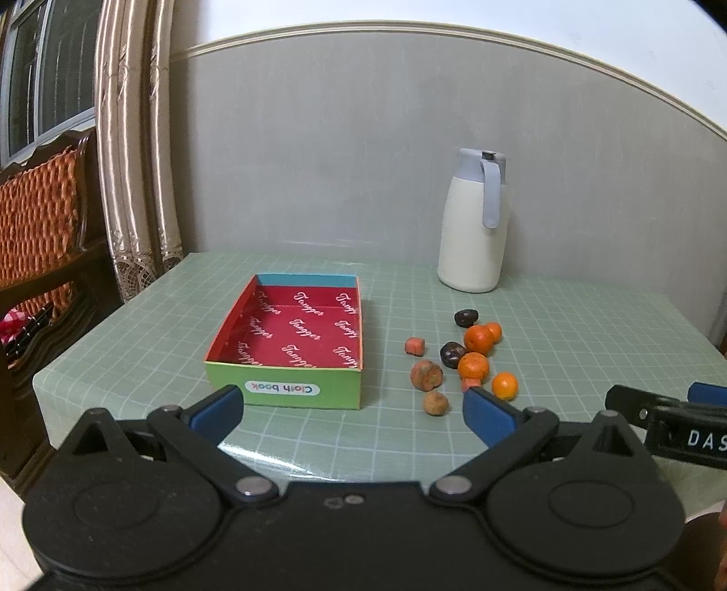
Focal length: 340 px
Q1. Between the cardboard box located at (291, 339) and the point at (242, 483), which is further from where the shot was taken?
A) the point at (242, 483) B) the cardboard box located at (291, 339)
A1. B

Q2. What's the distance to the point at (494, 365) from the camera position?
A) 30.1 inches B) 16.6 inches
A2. B

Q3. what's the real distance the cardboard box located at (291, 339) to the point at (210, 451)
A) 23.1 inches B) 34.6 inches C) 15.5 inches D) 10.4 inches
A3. C

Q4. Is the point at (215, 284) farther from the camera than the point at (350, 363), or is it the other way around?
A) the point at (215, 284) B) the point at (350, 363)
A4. A

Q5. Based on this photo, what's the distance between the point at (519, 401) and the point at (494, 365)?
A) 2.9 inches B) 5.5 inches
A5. A

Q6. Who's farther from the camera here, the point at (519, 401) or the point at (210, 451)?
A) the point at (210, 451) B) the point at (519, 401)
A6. B

